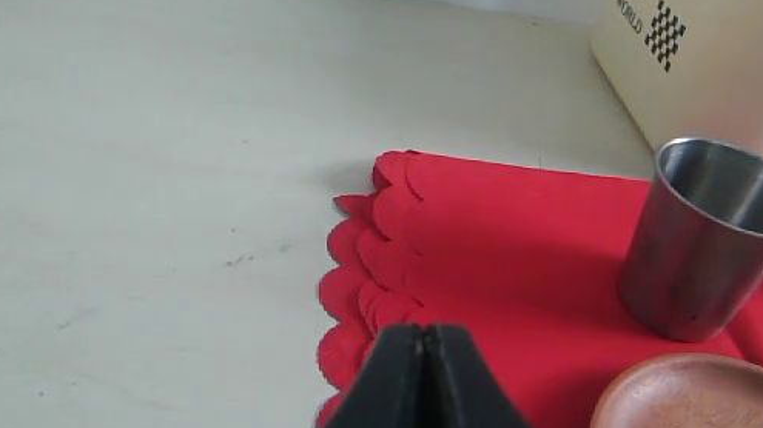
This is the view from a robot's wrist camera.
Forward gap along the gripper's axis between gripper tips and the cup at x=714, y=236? About 199 millimeters, forward only.
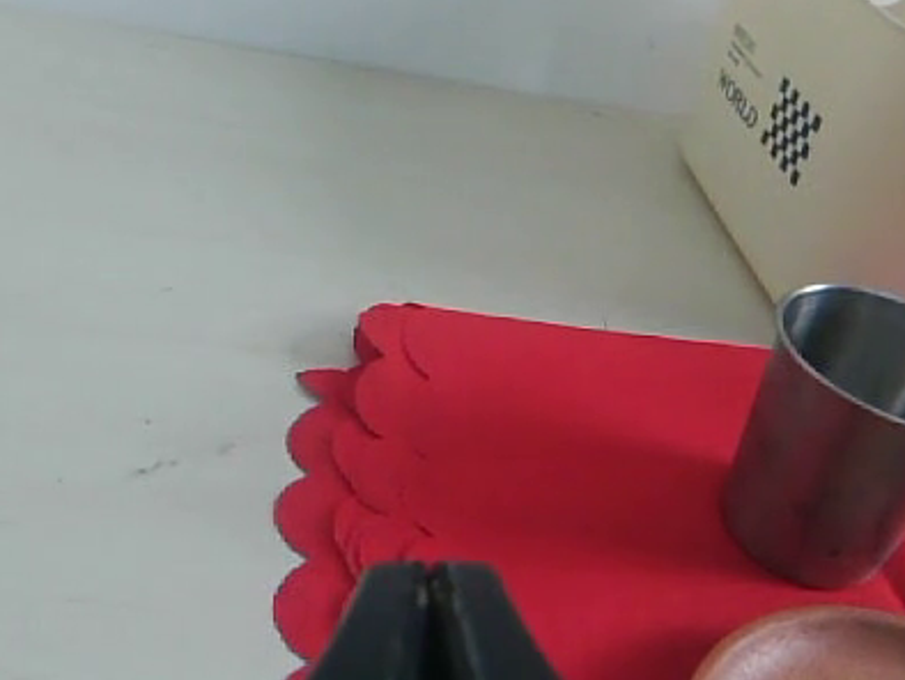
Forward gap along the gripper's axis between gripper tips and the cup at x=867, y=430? About 198 millimeters, forward only.
